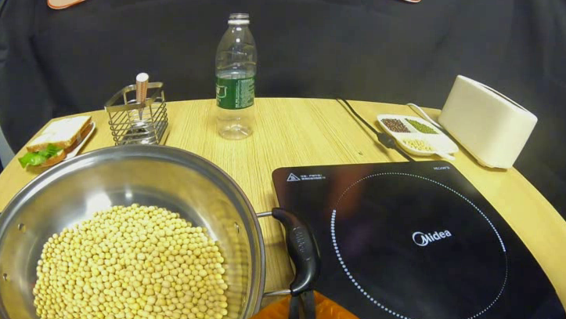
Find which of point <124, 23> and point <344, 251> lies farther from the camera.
Point <124, 23>
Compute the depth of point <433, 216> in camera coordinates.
205 millimeters
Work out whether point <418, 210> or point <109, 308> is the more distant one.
Point <418, 210>
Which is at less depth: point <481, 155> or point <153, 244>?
Point <153, 244>
